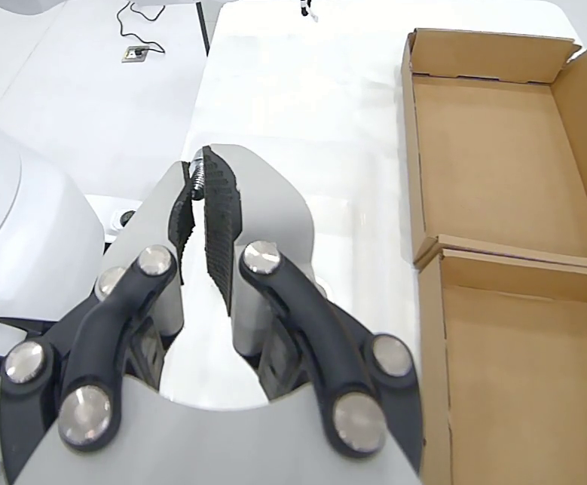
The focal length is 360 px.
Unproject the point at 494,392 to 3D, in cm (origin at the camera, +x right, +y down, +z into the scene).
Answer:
(17.8, 13.4, 37.9)

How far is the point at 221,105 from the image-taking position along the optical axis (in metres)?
0.501

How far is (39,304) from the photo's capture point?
362mm

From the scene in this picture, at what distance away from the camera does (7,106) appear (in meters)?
1.355

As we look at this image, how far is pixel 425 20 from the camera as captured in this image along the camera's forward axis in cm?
58.8

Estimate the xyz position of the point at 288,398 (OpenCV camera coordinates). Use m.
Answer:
(-0.002, 0.027, 0.068)

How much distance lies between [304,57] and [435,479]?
52.0 centimetres

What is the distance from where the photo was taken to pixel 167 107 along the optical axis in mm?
1304

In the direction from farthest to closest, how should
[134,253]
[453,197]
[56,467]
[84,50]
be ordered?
1. [84,50]
2. [453,197]
3. [134,253]
4. [56,467]

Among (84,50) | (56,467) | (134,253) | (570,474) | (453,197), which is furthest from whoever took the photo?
(84,50)

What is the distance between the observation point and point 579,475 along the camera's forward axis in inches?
13.92

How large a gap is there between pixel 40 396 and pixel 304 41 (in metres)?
0.605

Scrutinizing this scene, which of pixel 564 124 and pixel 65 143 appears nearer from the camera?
pixel 564 124

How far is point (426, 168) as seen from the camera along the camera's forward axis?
469 millimetres

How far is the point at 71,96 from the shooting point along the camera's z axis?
1.366 m

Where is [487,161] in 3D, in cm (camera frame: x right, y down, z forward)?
(23.6, -9.8, 47.5)

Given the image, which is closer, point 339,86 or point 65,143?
point 339,86

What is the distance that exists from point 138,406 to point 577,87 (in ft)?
2.039

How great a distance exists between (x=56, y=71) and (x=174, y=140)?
0.839m

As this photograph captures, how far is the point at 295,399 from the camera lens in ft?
0.223

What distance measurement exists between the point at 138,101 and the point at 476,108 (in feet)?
4.161

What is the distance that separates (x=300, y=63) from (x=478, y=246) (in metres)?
0.361

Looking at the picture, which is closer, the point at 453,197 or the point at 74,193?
the point at 74,193
